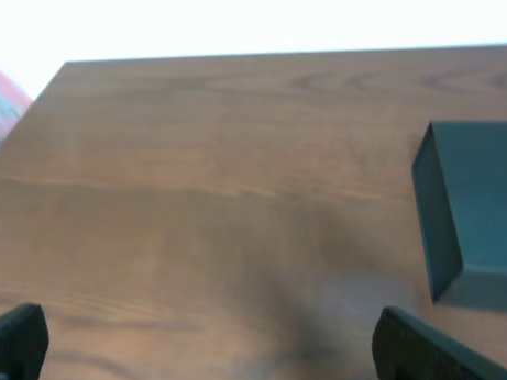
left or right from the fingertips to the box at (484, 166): right
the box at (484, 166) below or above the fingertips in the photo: above
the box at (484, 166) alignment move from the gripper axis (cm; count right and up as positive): [26.8, -5.1]
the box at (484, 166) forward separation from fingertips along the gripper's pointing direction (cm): 25.0
